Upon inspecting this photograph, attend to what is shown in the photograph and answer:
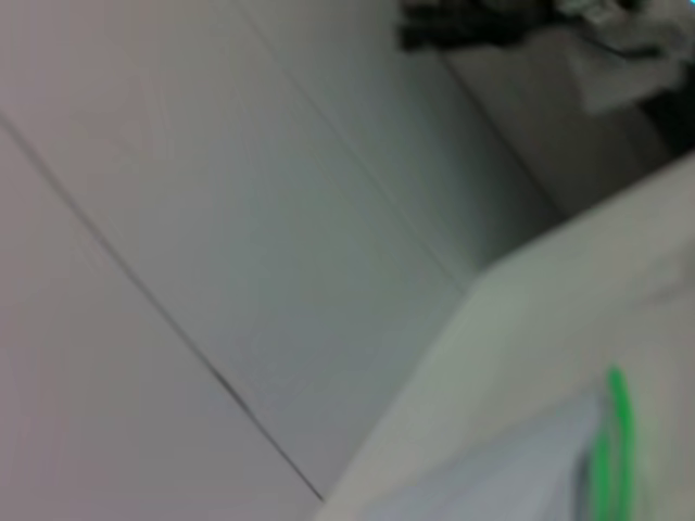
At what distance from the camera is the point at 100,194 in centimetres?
64.8

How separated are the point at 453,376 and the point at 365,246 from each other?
217 mm

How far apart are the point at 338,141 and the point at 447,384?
1.186 ft

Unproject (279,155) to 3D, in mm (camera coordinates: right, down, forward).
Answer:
(-74, -132, 809)

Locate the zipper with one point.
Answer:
(619, 434)

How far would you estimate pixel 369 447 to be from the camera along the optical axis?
2.332 ft

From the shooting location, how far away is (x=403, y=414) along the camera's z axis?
726 mm

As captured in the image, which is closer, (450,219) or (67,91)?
(67,91)

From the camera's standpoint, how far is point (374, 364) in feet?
2.591

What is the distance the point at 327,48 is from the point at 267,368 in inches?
18.81

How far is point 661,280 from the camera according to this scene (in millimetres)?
554

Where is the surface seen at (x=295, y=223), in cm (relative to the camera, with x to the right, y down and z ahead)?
(-5.3, -4.8, 78.9)

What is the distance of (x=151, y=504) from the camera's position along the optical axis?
57.7 cm

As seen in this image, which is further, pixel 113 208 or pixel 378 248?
pixel 378 248

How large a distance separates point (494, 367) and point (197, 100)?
441 millimetres

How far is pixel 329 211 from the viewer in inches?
32.67

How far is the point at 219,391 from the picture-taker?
0.652 m

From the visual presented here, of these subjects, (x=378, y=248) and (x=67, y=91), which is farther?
(x=378, y=248)
